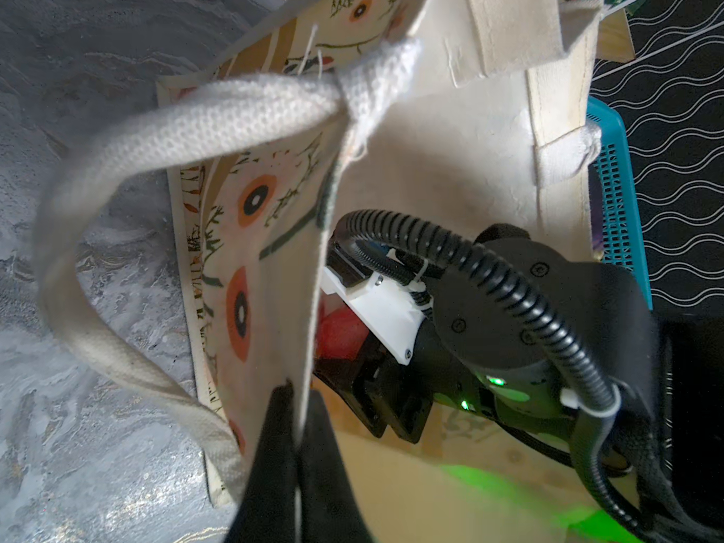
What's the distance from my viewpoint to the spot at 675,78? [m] 0.676 m.
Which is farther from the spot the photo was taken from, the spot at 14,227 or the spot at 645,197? The spot at 645,197.
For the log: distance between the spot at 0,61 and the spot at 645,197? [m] 0.937 m.
